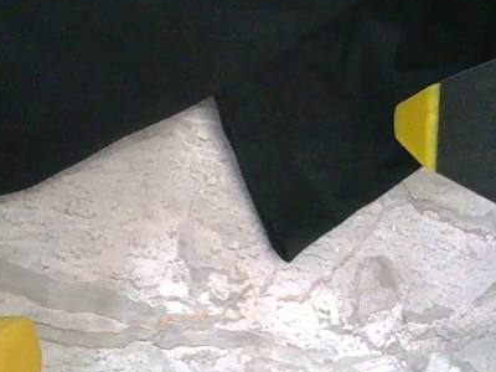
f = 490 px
- the black cloth at (x=53, y=6) up/down from approach axis (gripper frame): 5cm up.
- fingertip approach distance the black cloth at (x=53, y=6): 12cm.
- the black cloth at (x=53, y=6) lateral displacement relative to the gripper: 8cm left.
